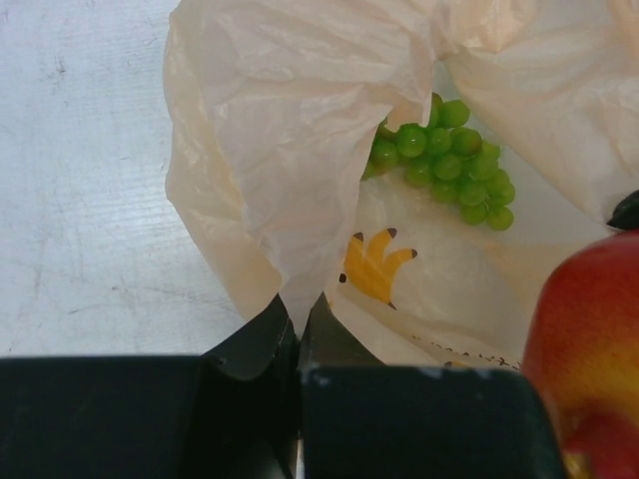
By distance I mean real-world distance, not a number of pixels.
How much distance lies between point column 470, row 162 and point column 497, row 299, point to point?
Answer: 11.1 cm
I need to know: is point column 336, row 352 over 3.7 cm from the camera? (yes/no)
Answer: yes
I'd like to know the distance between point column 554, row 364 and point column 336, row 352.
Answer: 5.7 cm
